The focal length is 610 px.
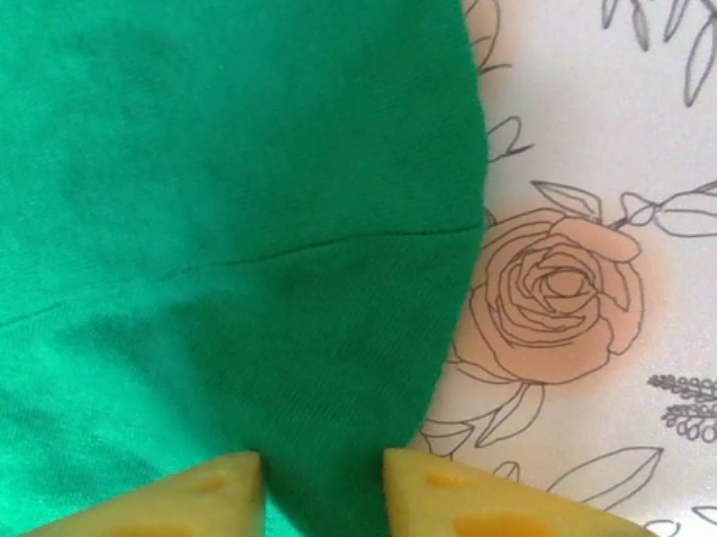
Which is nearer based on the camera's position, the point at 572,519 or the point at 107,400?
the point at 572,519

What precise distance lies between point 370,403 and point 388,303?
0.016m

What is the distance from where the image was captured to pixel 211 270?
9.3cm

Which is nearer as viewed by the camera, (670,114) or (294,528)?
(670,114)

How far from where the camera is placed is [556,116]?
8.1 centimetres

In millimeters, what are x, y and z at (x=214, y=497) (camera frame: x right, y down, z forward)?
(-18, 28, 75)

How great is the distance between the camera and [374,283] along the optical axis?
0.089 metres

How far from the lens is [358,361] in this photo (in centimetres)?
9.3

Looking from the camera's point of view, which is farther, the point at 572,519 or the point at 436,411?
the point at 436,411

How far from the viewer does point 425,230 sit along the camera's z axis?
0.086 m

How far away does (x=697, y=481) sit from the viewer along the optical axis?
9.1cm

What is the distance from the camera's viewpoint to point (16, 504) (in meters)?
0.111

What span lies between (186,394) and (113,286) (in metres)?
0.021

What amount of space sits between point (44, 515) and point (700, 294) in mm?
116

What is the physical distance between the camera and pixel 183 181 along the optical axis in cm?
9.1

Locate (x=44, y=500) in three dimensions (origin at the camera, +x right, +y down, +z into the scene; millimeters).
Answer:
(-58, 43, 109)

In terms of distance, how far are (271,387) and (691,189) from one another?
0.065 metres

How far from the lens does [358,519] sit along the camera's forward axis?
0.096 meters

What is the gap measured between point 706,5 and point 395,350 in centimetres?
6.0

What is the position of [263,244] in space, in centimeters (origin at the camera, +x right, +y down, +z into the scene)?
(-1.4, -0.4, 9.1)

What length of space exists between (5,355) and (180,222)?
0.043 m
